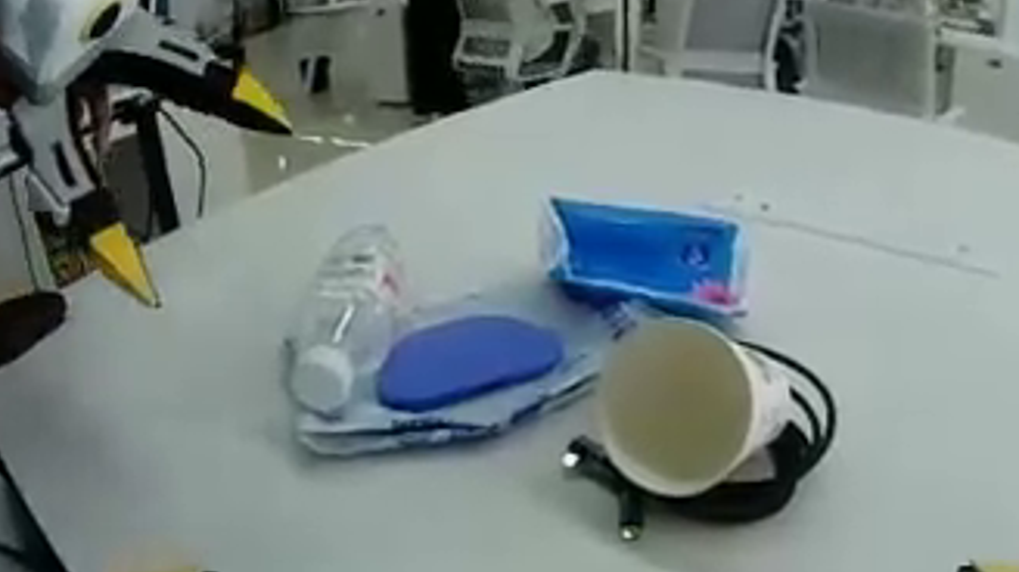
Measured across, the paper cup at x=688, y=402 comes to 7.2 cm.
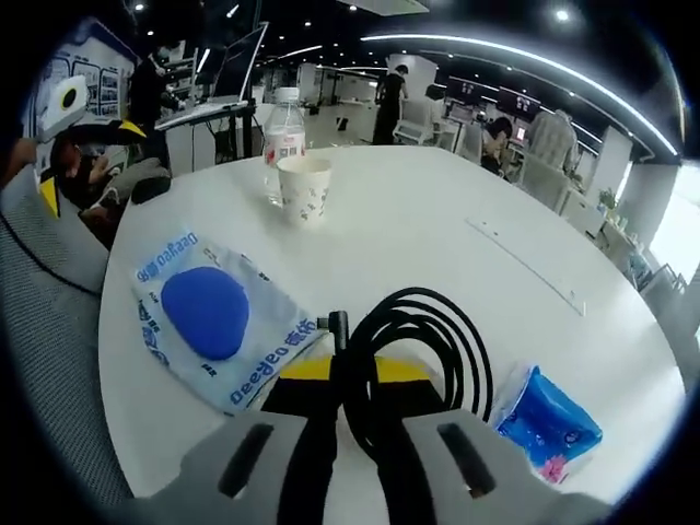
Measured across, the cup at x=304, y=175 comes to 5.7 cm.
